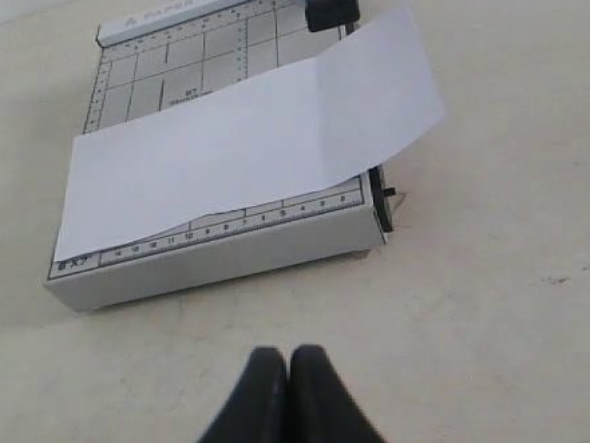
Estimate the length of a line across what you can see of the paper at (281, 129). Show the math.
Actual span ≈ 21.3 cm
Edges: (63, 219), (430, 69)
Span in the image = √((430 - 63)² + (219 - 69)²) = 396 px
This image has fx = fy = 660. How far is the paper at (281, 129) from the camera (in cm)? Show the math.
Distance = focal length × actual span / span in the image = 660 × 21.3 / 396 = 35.5 cm
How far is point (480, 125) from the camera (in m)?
0.364
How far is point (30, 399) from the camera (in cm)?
35.1
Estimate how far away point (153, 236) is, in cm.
34.0
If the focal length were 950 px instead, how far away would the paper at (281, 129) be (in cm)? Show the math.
Distance = focal length × actual span / span in the image = 950 × 21.3 / 396 = 51.1 cm
